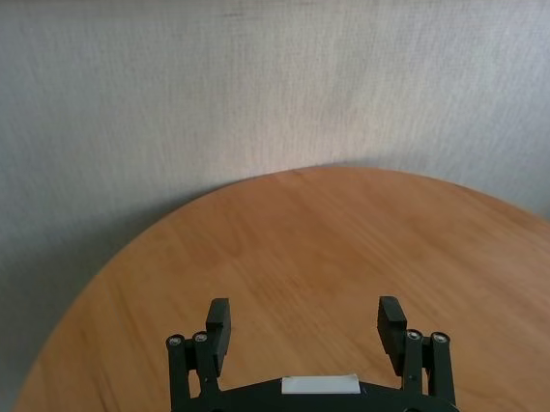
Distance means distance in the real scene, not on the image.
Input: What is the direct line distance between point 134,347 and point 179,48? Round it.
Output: 11 inches.
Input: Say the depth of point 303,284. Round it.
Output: 15 inches.
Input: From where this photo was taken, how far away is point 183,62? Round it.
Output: 15 inches.
